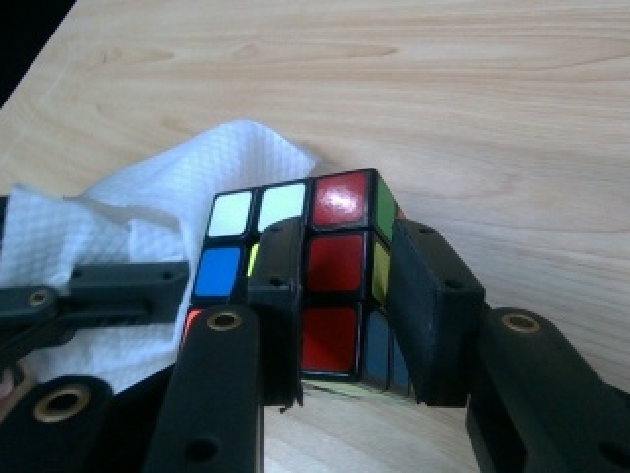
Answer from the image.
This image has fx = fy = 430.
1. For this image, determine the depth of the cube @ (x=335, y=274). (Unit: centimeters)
9.0 centimeters
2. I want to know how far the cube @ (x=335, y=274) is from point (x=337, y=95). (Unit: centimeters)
14.6 centimeters
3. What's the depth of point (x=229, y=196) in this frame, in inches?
4.8 inches
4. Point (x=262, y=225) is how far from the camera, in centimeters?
10.6 centimeters
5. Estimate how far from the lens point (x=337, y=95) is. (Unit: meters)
0.213 meters
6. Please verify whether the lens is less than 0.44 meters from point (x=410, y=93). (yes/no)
yes
